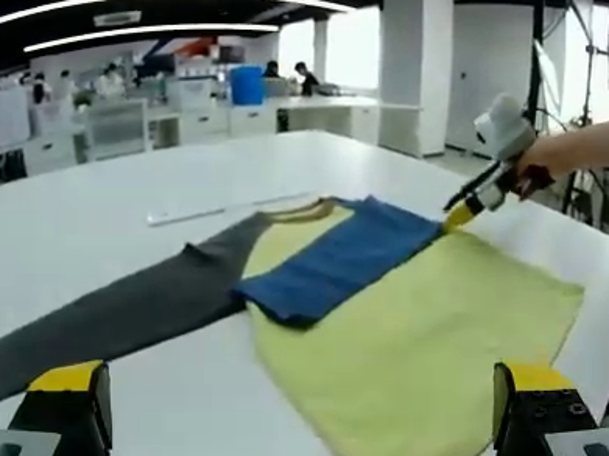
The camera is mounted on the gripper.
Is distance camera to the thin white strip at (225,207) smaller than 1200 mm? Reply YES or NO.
YES.

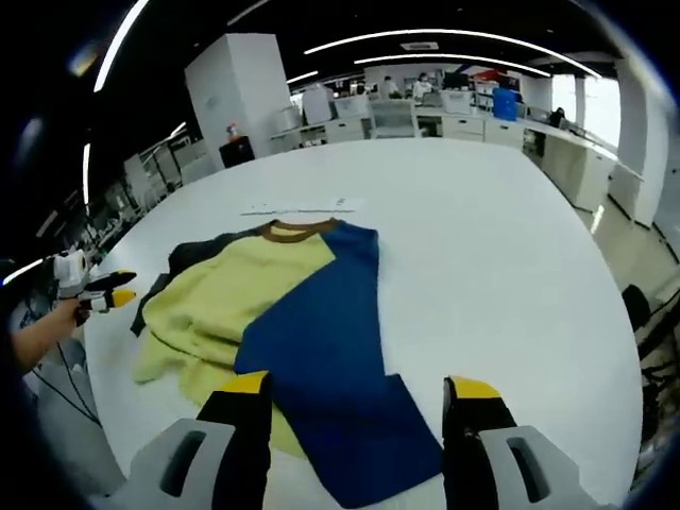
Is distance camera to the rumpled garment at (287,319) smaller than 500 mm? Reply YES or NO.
YES.

